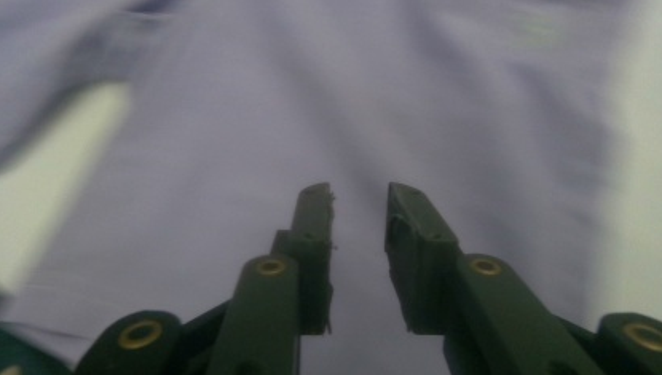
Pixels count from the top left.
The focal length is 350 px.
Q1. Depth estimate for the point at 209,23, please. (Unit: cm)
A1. Estimated at 19.3 centimetres.

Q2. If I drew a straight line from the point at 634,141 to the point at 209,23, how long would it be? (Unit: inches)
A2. Around 8.8 inches.

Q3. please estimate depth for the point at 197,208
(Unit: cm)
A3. 16.0 centimetres.

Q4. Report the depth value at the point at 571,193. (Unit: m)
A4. I'd estimate 0.157 metres.

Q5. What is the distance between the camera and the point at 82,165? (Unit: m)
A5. I'd say 0.167 metres.

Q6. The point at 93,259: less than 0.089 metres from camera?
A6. no

